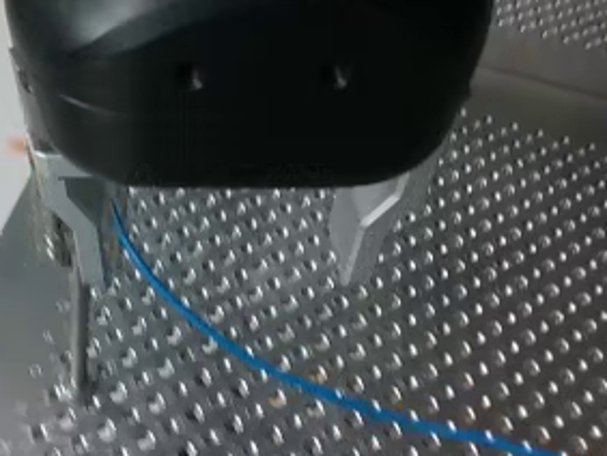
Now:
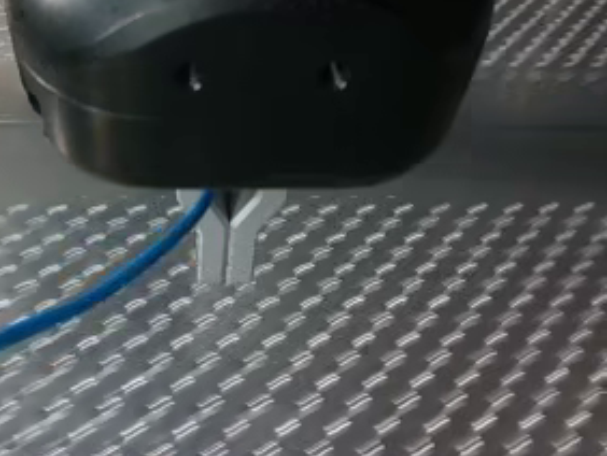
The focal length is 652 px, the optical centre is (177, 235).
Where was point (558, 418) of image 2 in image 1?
out of view
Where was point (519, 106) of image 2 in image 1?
out of view
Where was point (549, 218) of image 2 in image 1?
out of view
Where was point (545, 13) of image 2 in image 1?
out of view
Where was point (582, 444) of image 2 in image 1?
out of view
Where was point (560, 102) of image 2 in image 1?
out of view
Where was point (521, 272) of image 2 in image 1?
out of view
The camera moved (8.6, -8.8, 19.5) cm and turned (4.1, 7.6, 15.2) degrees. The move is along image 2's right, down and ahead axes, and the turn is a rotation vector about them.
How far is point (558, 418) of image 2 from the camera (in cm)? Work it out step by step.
In image 1: out of view, so can't triangulate
Estimated depth ~ 26.7 cm
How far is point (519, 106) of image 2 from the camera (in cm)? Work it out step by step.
In image 1: out of view, so can't triangulate
Estimated depth ~ 41.4 cm
